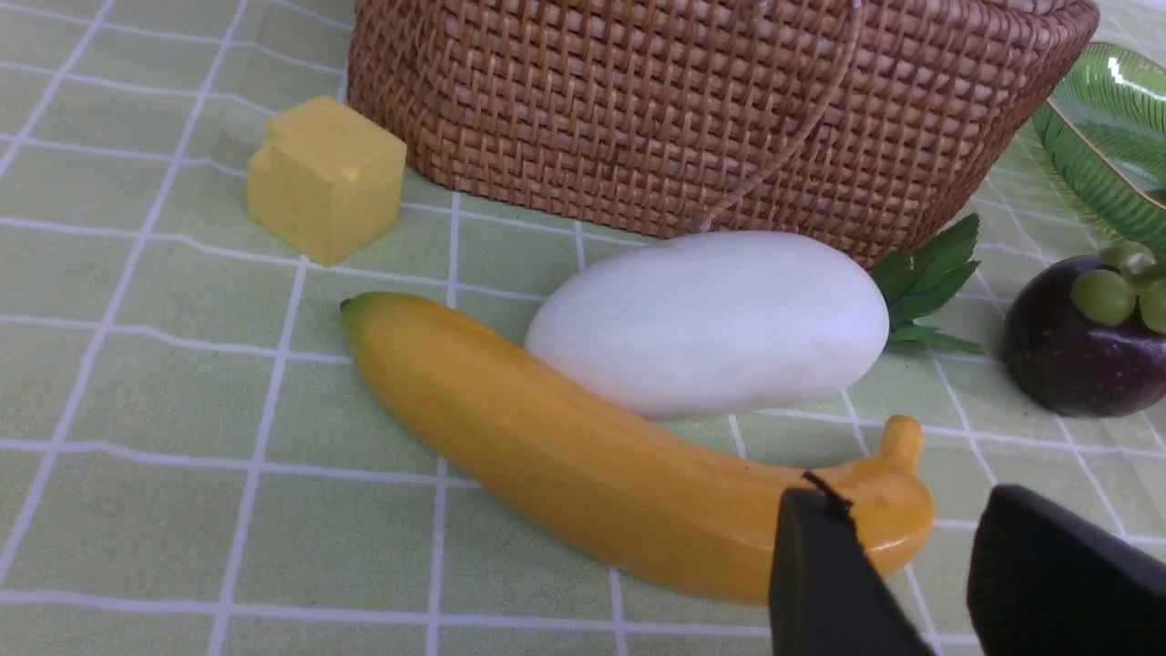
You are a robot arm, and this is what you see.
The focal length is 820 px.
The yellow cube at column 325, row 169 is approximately 5.3 cm in width.
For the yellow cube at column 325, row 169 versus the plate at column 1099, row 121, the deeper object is the plate.
